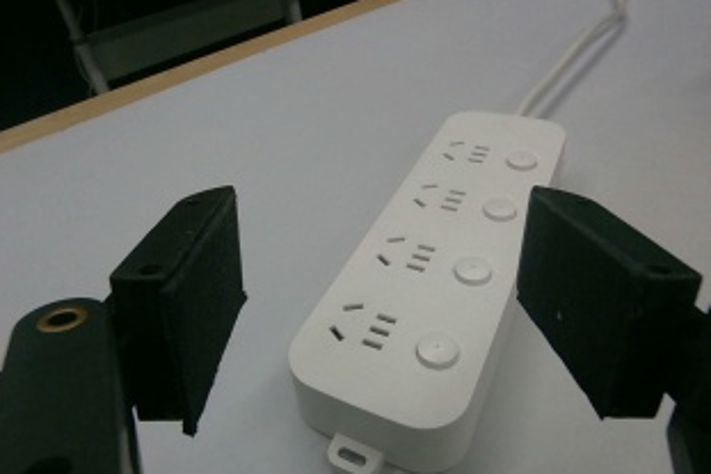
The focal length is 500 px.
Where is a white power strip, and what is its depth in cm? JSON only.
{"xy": [396, 346], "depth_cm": 17.5}
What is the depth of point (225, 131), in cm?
39.0
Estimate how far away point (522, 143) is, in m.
0.265
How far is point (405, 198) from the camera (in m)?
0.242
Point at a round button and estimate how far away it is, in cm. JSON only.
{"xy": [437, 349], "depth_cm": 17.0}
